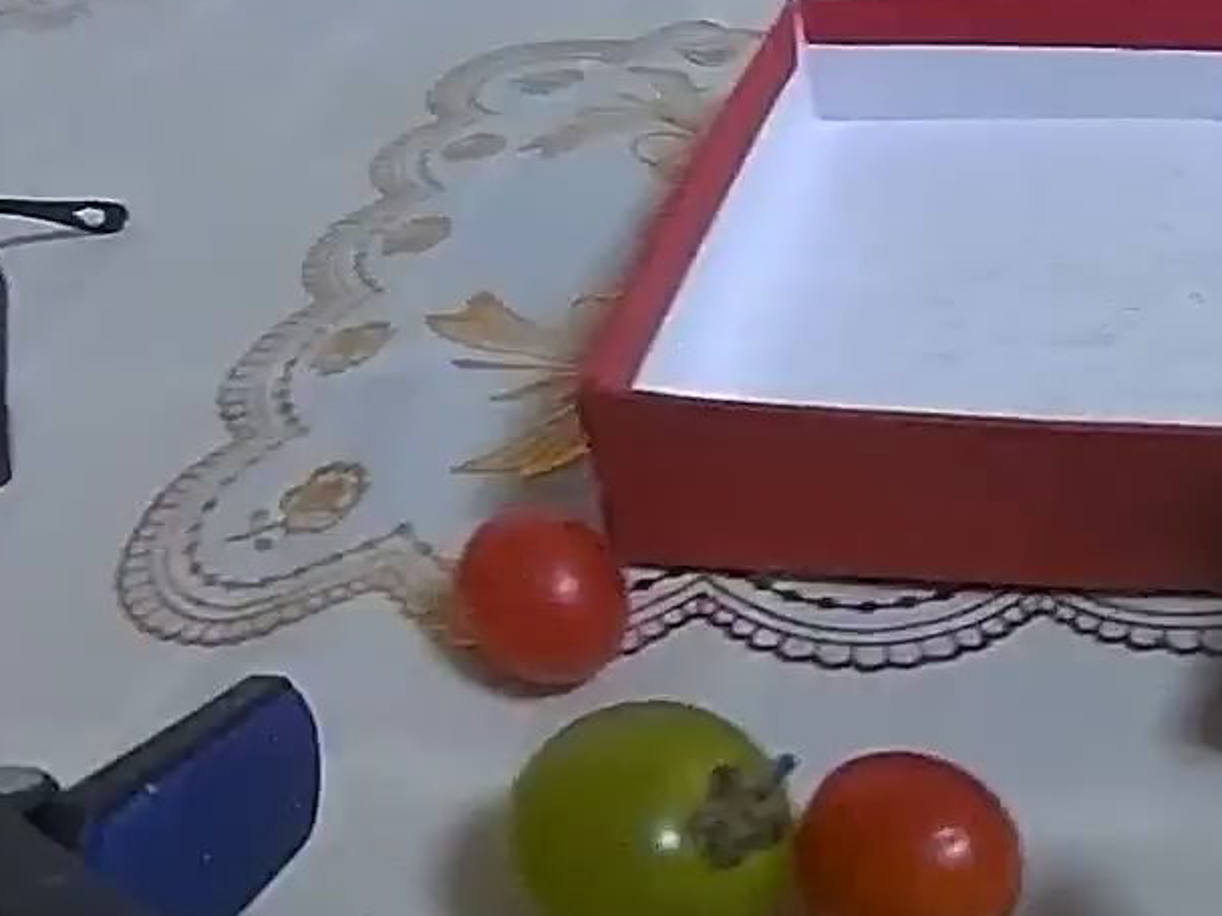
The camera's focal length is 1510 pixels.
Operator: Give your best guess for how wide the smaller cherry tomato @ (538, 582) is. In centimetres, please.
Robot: 2.4 centimeters
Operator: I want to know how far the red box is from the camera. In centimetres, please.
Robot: 31.7 centimeters
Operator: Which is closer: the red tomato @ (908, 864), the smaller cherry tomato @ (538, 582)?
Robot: the red tomato
